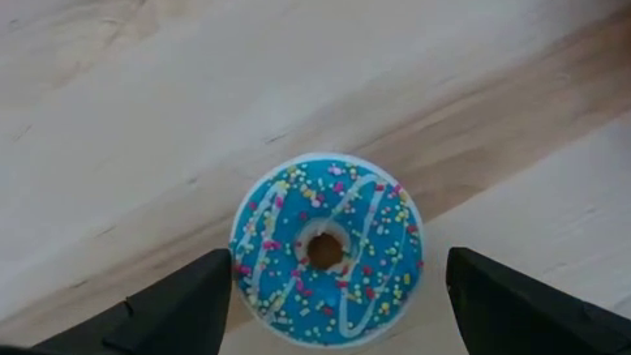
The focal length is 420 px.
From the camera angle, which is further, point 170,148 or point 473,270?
point 170,148

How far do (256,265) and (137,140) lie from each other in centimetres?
5.6

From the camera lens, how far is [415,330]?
4.60 inches

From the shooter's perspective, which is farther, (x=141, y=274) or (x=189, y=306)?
(x=141, y=274)

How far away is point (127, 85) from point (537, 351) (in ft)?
0.408

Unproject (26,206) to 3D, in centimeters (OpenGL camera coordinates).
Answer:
(-8.7, -0.9, -12.3)

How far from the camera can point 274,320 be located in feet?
0.328

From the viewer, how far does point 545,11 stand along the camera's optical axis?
5.01 inches

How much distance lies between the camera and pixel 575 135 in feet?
0.402

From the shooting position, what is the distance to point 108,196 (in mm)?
123

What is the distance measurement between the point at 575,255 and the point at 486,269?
0.046 metres

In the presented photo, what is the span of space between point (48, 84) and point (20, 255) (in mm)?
52

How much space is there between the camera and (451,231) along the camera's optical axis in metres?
0.120

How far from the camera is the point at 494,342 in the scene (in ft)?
0.275

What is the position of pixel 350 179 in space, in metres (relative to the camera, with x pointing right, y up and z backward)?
(0.008, -0.001, -0.103)

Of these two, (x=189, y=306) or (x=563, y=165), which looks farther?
(x=563, y=165)

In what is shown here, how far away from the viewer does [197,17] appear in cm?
12.9

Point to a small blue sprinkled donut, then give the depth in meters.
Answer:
(327, 251), 0.105 meters
